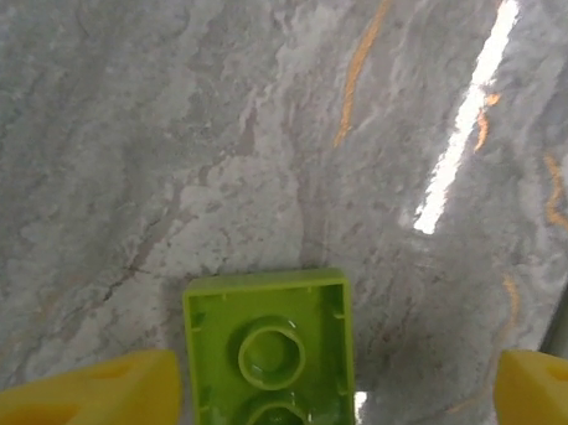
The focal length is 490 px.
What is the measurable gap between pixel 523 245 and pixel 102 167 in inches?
3.74

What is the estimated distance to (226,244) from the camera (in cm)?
10.7

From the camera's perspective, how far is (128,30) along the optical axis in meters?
0.100

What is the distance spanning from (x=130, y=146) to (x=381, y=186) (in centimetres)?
5.4

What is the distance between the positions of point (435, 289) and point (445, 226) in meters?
0.015

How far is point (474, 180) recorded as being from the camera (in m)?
0.106

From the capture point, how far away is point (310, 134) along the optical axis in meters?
0.104

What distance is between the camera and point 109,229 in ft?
0.347

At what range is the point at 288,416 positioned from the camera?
103mm

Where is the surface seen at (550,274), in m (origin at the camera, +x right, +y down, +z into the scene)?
(0.063, 0.015, 0.110)

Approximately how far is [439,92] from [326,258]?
44 mm

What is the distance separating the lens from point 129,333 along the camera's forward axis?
109 mm

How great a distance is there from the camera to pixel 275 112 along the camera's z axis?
0.103 meters

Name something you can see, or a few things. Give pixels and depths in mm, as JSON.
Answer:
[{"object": "lime green brick", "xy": [275, 381], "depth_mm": 99}]

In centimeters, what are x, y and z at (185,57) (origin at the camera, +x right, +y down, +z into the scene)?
(-2.0, -3.2, 10.1)
